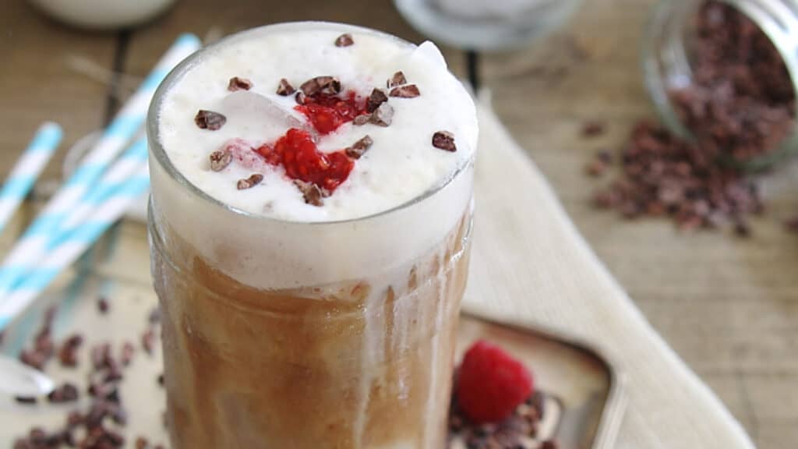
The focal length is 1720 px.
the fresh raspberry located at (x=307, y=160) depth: 41 centimetres.
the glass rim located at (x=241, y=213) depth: 40 centimetres.
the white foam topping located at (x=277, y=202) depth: 41 centimetres.
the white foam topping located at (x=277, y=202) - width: 8 centimetres.
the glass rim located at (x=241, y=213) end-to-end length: 8 centimetres.
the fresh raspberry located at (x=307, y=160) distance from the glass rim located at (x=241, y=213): 2 centimetres.
